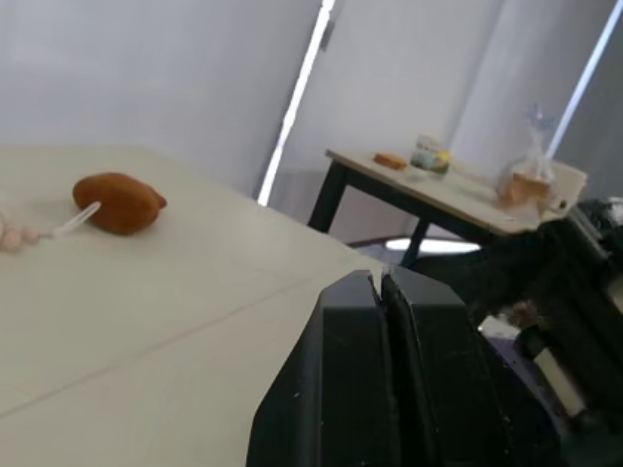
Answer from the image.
Q1. Checking: how far is the point at (257, 292) from my camera right now in centimeters? Just the number.
A1. 53.8

Q2. Checking: how far is the point at (622, 285) from my camera right now in centimeters? Just the number.
A2. 13.7

Q3. Checking: how far is the point at (3, 33) from my camera right now in centimeters? Just the number.
A3. 76.1

Q4. Checking: how far is the point at (600, 233) from my camera right now in centimeters? Just the number.
A4. 14.5

Q5. Checking: how far is the point at (285, 272) from my camera right now in centimeters? Just the number.
A5. 60.9

Q6. Checking: how far is the point at (558, 249) from my camera right now in centimeters? Just the number.
A6. 15.6

Q7. Between the point at (319, 266) and the point at (600, 233), how far is it in centimeters? Just the number.
A7. 52.5

Q8. Would you say the point at (319, 266) lies more than 100 cm from where the camera is?
A8. No

